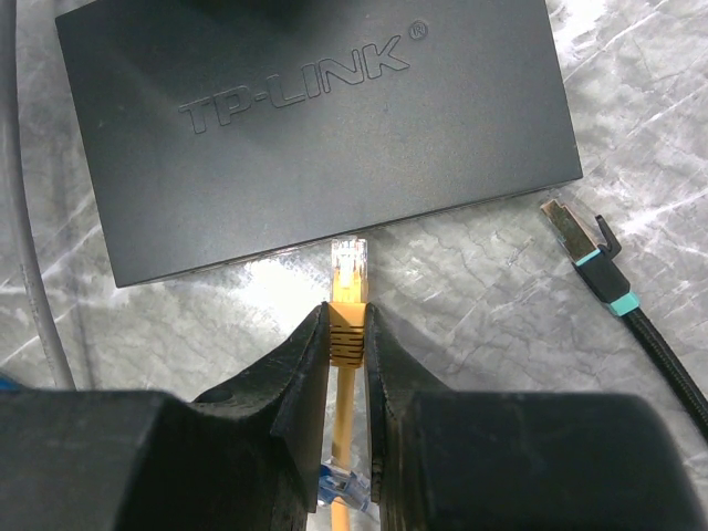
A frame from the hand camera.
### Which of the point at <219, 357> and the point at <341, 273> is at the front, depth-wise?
The point at <341, 273> is nearer.

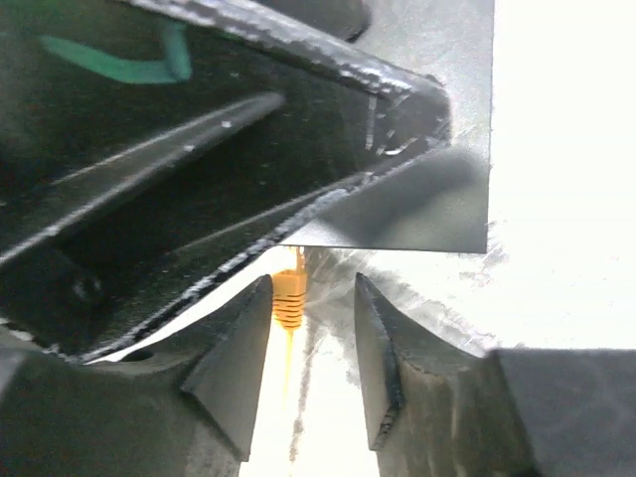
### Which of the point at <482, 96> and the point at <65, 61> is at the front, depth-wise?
The point at <65, 61> is nearer.

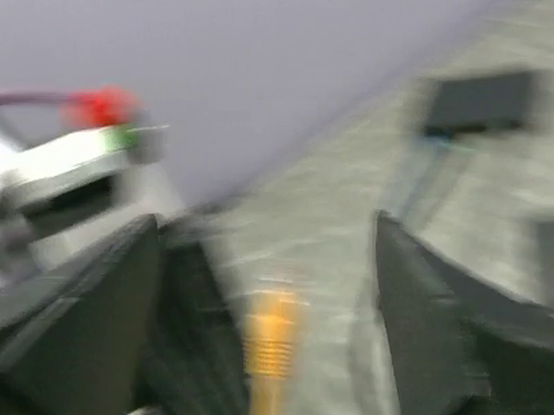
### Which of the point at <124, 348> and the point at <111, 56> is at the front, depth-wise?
The point at <124, 348> is nearer.

